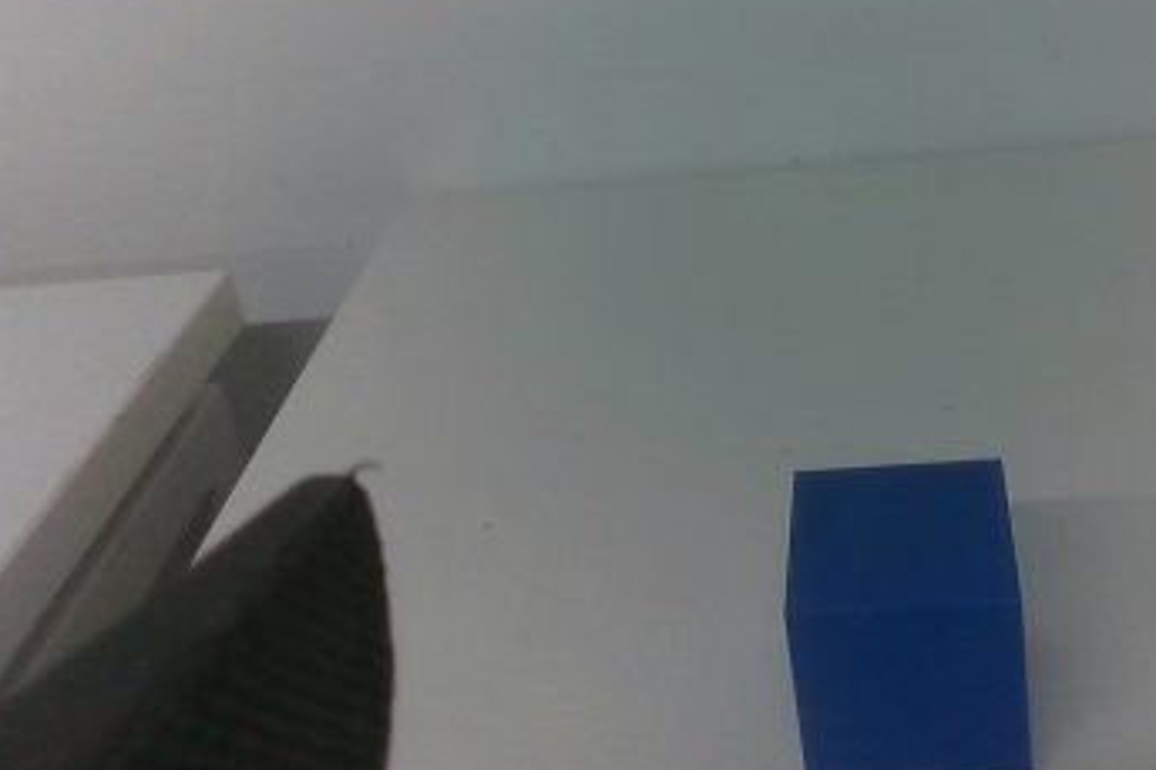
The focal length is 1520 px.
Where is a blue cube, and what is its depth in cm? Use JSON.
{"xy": [905, 613], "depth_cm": 30.9}
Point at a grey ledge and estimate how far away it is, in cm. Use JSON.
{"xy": [95, 485], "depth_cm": 48.4}
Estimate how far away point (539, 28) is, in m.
0.609
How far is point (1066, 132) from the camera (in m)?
0.626
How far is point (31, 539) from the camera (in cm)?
45.0
